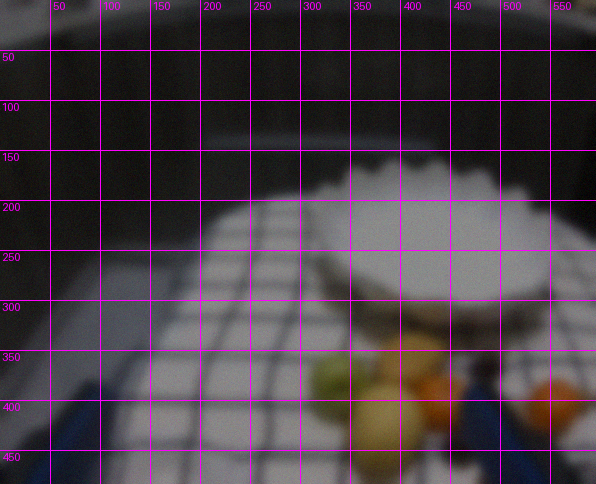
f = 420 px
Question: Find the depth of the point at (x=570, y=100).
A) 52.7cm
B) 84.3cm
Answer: B)

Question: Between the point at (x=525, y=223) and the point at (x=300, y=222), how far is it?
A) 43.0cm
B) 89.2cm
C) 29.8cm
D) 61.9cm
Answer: C)

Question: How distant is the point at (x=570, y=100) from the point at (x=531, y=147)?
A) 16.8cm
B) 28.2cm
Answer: A)

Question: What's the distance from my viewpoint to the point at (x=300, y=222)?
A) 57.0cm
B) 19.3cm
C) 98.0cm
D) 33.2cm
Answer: A)

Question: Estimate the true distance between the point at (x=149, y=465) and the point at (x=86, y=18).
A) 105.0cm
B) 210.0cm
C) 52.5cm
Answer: A)

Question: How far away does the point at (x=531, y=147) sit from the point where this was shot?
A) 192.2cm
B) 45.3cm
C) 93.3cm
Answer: C)

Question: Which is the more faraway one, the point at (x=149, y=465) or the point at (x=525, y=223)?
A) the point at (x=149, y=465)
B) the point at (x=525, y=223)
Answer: B)

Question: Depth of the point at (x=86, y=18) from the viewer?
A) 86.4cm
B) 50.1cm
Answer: A)

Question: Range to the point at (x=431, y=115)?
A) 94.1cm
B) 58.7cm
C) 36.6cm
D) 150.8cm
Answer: A)

